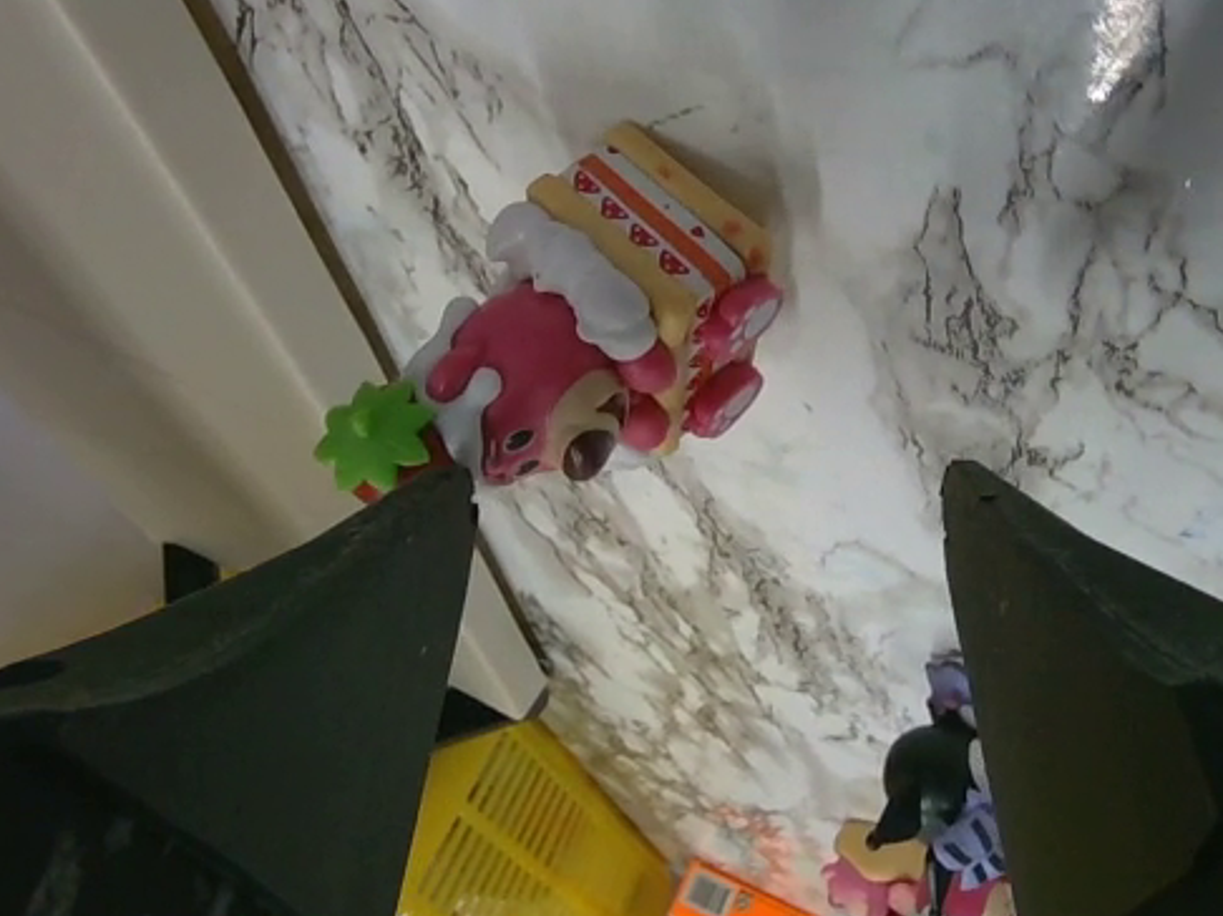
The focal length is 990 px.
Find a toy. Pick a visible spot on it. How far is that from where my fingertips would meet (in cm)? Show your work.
Where the fingertips would meet: at (706, 485), depth ≈ 14.9 cm
Toy: at (630, 310), depth ≈ 15.0 cm
Forward = object depth - fingertip depth = 15.0 - 14.9 = 0.1 cm
Right of the fingertips ≈ -1.2 cm
Down from the fingertips ≈ -2.6 cm
Total distance = sqrt(forward^2 + right^2 + down^2) = sqrt(0.1^2 + (-1.2)^2 + (-2.6)^2) = 2.9 cm
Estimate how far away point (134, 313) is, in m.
0.28
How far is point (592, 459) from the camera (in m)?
0.16
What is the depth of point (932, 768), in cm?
25.5
